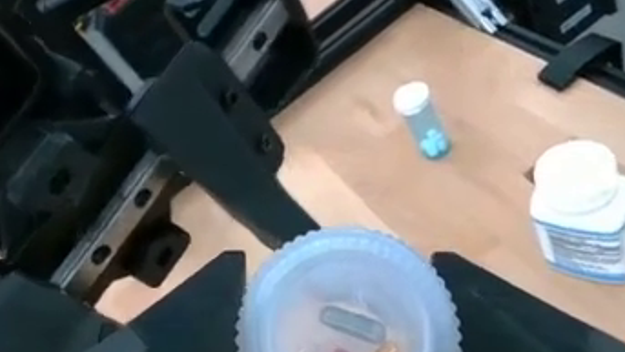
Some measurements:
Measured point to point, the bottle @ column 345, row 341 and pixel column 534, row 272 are 12.8 inches apart.
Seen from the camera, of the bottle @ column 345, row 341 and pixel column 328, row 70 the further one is pixel column 328, row 70.
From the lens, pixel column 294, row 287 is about 3.2 inches away.
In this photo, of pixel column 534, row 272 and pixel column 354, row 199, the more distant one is pixel column 354, row 199.
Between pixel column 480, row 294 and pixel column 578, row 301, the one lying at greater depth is pixel column 578, row 301.
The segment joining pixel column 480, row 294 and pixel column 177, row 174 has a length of 4.3 inches.
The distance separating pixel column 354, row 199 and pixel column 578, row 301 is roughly 7.4 inches.
